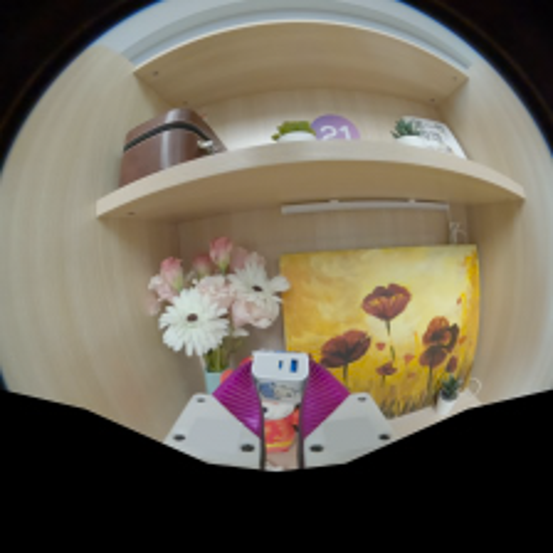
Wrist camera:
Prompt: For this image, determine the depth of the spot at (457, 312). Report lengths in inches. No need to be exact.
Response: Looks like 14 inches.

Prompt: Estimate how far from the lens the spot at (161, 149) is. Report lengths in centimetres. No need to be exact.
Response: Roughly 20 centimetres.

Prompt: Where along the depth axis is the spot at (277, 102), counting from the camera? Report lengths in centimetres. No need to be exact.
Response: That's 39 centimetres.

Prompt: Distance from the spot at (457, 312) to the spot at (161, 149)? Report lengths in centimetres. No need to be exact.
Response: roughly 63 centimetres

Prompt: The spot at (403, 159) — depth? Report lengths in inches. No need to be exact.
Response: It's roughly 7 inches from the lens.

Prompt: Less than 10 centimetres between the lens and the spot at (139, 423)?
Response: No.

